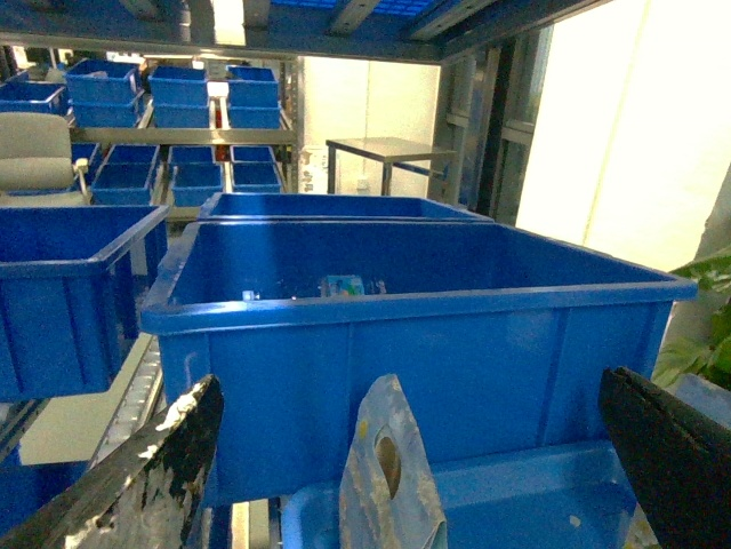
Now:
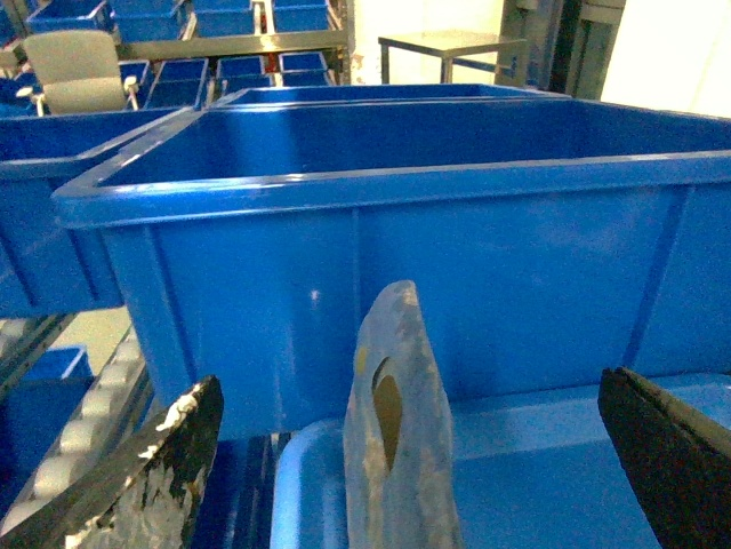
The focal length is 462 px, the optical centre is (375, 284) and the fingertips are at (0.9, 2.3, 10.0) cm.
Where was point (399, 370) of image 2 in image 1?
[394, 432]
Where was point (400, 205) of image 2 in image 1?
[383, 321]
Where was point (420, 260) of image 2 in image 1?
[393, 360]
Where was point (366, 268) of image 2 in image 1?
[355, 366]
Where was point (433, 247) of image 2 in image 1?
[402, 350]
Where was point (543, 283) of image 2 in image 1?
[477, 377]
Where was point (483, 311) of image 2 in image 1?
[436, 397]
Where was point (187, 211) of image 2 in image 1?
[238, 324]
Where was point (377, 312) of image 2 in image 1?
[373, 395]
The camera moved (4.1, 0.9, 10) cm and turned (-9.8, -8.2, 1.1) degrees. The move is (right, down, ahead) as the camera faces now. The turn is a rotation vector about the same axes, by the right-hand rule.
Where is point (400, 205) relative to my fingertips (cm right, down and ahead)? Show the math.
Match in image 1: (383, 321)
Lens distortion: small
With the camera's turn undone = (383, 321) rotated by (9.8, 8.2, -1.1) degrees = (450, 241)
Shift in x = 450 - 400 = 50 px
Pixels from centre = 450 - 375 = 75 px
Depth = (focal length · move right - pixels from centre · move ahead) / shift = (462 · 4.1 - 75 · 10) / 50 = (1894.2 - 750) / 50 = 1144.2 / 50 = 22.9 cm
Right of the camera = (x - centre x) · depth / focal length = (400 - 375) · 22.9 / 462 = 1.2 cm
Down from the camera = (y - centre y) · depth / focal length = (205 - 284) · 22.9 / 462 = -3.9 cm
From the fingertips = (right, down, depth) - fingertips = (1.2, -3.9, 22.9) - (0.9, 2.3, 10.0) = (0.3, -6.2, 12.9) cm
Would closing now pinch that exact spot? no
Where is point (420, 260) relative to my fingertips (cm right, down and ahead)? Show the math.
Match in image 1: (393, 360)
Lens distortion: small
With the camera's turn undone = (393, 360) rotated by (9.8, 8.2, -1.1) degrees = (460, 280)
Shift in x = 460 - 420 = 40 px
Pixels from centre = 460 - 375 = 85 px
Depth = (focal length · move right - pixels from centre · move ahead) / shift = (462 · 4.1 - 85 · 10) / 40 = (1894.2 - 850) / 40 = 1044.2 / 40 = 26.1 cm
Right of the camera = (x - centre x) · depth / focal length = (420 - 375) · 26.1 / 462 = 2.5 cm
Down from the camera = (y - centre y) · depth / focal length = (260 - 284) · 26.1 / 462 = -1.4 cm
From the fingertips = (right, down, depth) - fingertips = (2.5, -1.4, 26.1) - (0.9, 2.3, 10.0) = (1.6, -3.7, 16.1) cm
Would closing now pinch that exact spot? no
